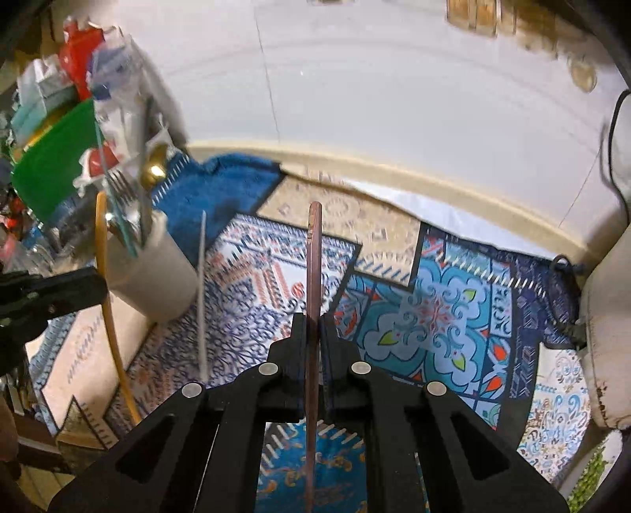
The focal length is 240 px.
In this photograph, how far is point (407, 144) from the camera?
258 mm

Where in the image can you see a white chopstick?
(201,296)

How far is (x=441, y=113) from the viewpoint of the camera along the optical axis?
20.4cm

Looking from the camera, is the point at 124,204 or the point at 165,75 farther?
the point at 165,75

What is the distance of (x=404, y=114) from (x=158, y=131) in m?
0.406

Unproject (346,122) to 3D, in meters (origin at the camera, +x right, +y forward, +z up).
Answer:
(0.048, 0.272, 0.176)

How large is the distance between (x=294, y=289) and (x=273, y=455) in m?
0.162

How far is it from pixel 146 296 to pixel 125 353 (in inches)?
4.08

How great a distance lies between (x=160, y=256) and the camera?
0.615 ft

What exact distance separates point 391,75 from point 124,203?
318 millimetres

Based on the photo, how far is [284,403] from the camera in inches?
2.65

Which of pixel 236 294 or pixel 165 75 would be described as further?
pixel 165 75

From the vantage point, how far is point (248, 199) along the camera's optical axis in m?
0.338

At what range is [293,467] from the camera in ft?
0.476

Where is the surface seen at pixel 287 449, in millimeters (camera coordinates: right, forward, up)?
(-17, 156, -155)

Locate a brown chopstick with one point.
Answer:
[314, 257]

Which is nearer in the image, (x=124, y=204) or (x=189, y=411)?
(x=189, y=411)

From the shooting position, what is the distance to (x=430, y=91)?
0.191 m

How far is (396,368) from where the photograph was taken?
0.187 metres
